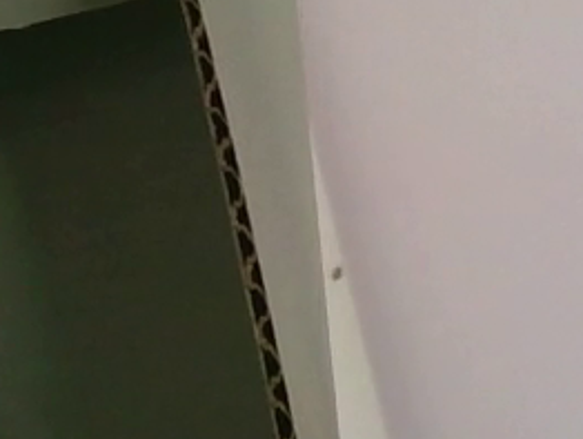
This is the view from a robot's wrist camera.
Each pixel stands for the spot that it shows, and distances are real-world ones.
A straight line from the spot at (555, 286) to the spot at (397, 85) would be 0.15m long.
The camera depth at the spot at (361, 266) is 0.52m.
From the viewpoint of this photo, the spot at (428, 145) is 0.48m away.
The distance of the spot at (539, 188) from the spot at (428, 145) is about 0.07m.
